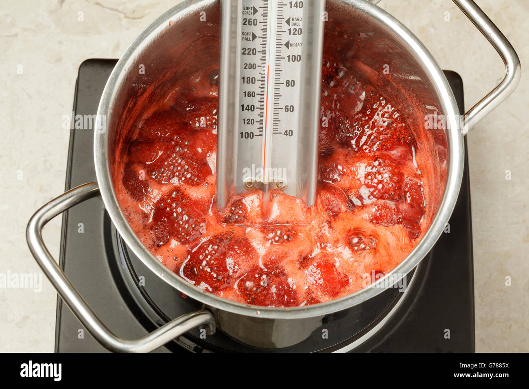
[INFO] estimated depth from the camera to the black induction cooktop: 47.7 centimeters
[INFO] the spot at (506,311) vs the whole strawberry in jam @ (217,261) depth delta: 10.9 centimeters
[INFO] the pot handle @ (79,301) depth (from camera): 40.2 centimeters
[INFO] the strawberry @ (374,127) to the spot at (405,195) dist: 4.9 centimeters
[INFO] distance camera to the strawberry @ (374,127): 50.0 centimeters
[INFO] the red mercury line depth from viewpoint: 45.2 centimeters
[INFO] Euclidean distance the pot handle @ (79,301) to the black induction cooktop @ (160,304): 8.1 centimeters
